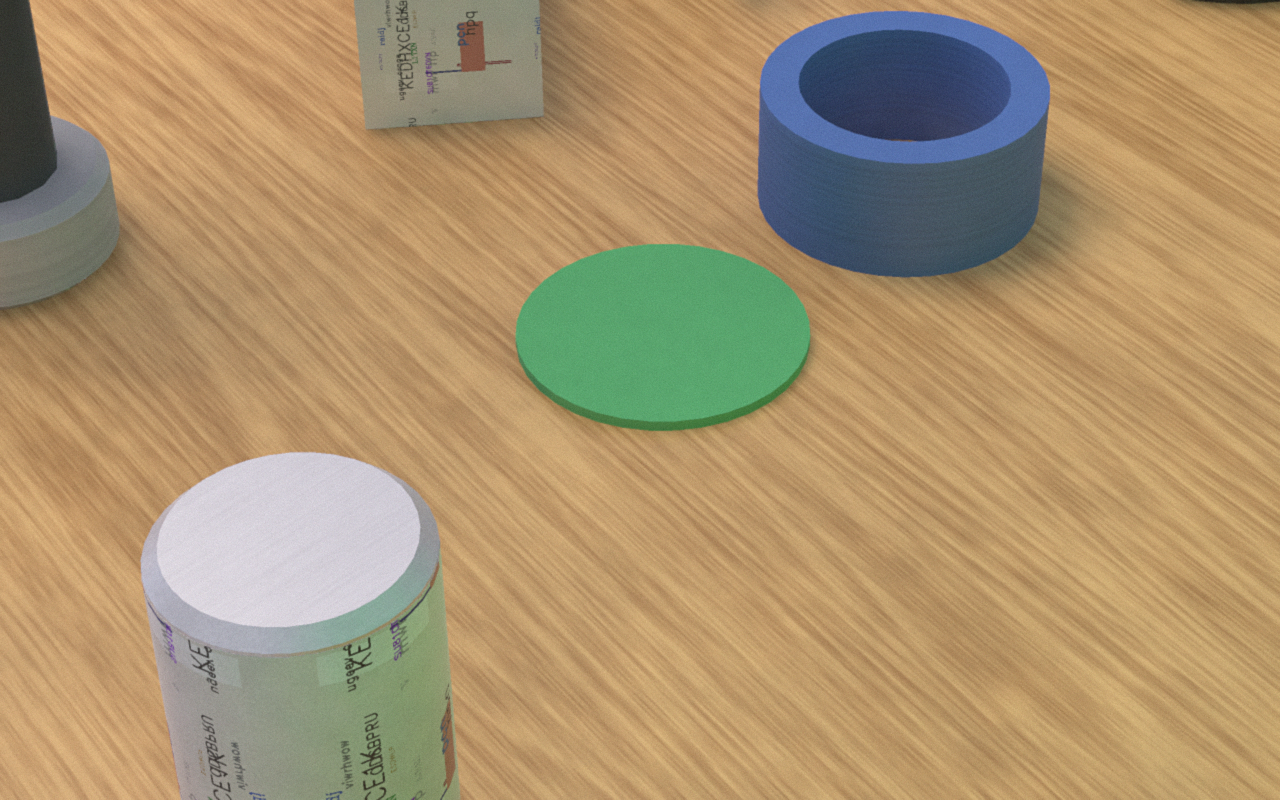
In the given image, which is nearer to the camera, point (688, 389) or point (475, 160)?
point (688, 389)

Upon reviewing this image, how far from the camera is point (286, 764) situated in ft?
1.847

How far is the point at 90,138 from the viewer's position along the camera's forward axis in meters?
0.918

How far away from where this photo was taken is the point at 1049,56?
102.2 centimetres

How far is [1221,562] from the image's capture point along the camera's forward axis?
2.584 feet

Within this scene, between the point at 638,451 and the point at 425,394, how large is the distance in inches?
3.06

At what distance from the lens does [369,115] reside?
0.980 metres

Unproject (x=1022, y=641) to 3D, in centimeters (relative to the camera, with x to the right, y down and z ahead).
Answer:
(11.4, 7.2, 76.1)

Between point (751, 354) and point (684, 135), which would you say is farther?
point (684, 135)

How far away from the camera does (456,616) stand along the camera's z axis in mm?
772

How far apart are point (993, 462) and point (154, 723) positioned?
0.279 m

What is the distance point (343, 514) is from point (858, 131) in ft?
1.463

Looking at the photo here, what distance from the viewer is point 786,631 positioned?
2.512ft

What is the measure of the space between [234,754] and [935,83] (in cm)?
48.2

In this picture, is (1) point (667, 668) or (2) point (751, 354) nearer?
(1) point (667, 668)

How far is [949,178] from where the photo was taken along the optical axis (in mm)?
881

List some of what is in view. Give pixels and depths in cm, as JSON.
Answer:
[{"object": "coaster", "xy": [662, 337], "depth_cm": 87.3}]

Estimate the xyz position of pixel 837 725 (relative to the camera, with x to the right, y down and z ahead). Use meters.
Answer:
(0.057, 0.094, 0.735)
